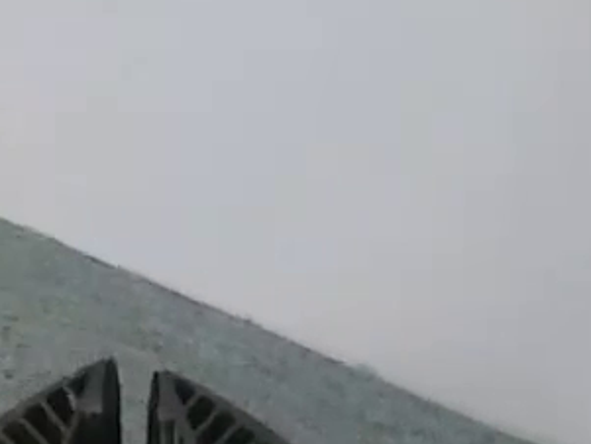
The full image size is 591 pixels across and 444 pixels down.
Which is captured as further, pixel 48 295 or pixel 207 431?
pixel 48 295

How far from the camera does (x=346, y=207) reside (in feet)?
1.578

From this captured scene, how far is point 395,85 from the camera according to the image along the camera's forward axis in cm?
43.9

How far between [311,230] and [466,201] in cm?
8.4

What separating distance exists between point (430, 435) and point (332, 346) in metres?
0.085

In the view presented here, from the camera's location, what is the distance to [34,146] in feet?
1.631

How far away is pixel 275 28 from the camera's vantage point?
0.437 meters

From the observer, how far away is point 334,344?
0.519m

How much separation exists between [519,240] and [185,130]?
18.3 cm

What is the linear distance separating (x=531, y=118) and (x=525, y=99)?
1.0 centimetres

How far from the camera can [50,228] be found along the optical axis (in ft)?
1.654

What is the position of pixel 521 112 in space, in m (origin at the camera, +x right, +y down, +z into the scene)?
(0.105, -0.051, 0.431)

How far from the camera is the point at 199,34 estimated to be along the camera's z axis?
447 mm

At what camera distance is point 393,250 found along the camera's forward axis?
0.489m

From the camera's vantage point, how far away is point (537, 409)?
0.515 meters

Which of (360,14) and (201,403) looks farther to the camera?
(360,14)

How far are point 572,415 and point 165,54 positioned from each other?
298 mm

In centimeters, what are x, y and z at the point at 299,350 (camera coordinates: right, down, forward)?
(0.2, 6.9, 47.9)

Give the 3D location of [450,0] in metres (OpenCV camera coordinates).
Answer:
(0.070, -0.100, 0.410)

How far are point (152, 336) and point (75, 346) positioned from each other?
4.2cm
